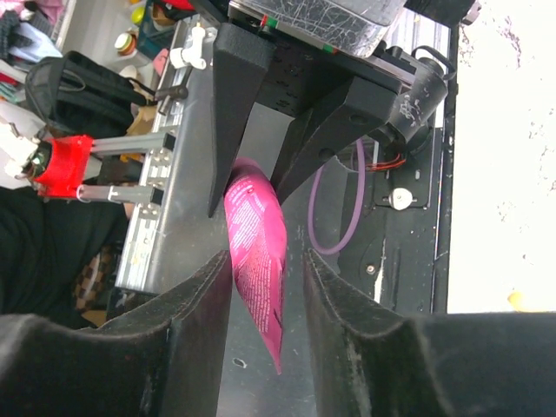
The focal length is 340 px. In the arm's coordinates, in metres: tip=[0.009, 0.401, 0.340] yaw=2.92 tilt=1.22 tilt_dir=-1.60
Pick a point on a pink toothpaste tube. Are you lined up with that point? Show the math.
Pink toothpaste tube: pixel (257, 236)
Going straight down, the gripper lands at: (267, 255)
Offset right in the picture ≈ 0.000 m
Offset up in the picture ≈ 0.007 m
Picture right, in the arm's axes = (cos(yaw), sin(yaw)) = (cos(2.92), sin(2.92)) = (-0.976, 0.220)
Picture up, in the arm's axes = (-sin(yaw), cos(yaw)) = (-0.220, -0.976)
Move = offset right × picture right + offset up × picture up = 0.000 × (-0.976, 0.220) + 0.007 × (-0.220, -0.976) = (-0.002, -0.007) m
Target = tip + move = (0.009, 0.401) + (-0.002, -0.007) = (0.007, 0.394) m
Distance to move = √((-0.002)² + (-0.007)²) = 0.007 m
Lined up (within 0.02 m)? 0.007 < 0.02, so yes
